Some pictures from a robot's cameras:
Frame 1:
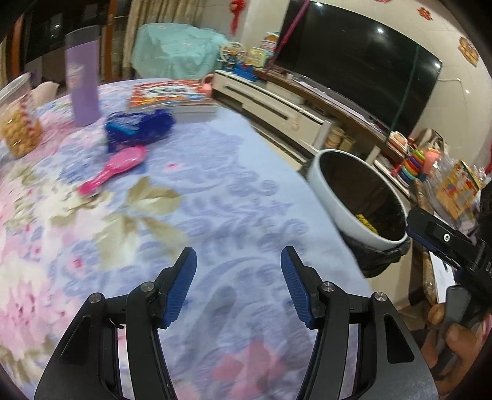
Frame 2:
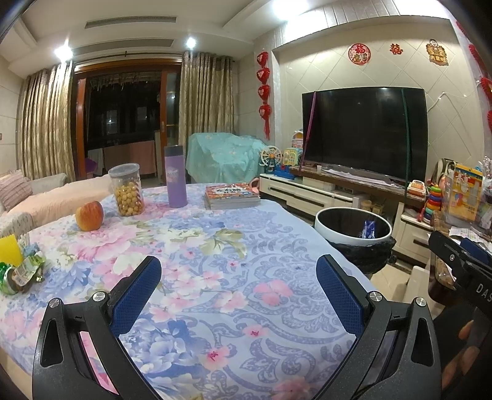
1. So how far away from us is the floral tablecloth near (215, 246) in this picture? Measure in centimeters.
Close to 36.2 centimeters.
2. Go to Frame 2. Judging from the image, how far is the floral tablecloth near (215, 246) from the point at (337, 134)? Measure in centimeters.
About 153.4 centimeters.
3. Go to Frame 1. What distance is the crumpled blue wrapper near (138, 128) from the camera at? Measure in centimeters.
The depth is 21.5 centimeters.
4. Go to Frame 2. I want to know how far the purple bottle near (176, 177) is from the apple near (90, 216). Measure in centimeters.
~28.7 centimeters
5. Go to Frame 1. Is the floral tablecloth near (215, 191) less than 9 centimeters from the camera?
nope
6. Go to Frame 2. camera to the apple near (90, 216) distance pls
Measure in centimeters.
It's 39.5 centimeters away.
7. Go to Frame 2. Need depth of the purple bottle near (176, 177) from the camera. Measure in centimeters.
Estimated at 55.9 centimeters.
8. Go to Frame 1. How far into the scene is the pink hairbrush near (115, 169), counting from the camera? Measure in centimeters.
Somewhere near 18.9 centimeters.
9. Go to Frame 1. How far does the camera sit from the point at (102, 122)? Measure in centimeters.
26.5 centimeters.
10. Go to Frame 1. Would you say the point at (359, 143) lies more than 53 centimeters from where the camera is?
yep
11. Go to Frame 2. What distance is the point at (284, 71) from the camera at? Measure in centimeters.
It's 193.8 centimeters away.
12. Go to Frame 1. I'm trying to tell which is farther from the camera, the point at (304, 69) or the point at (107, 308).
Farther: the point at (304, 69)
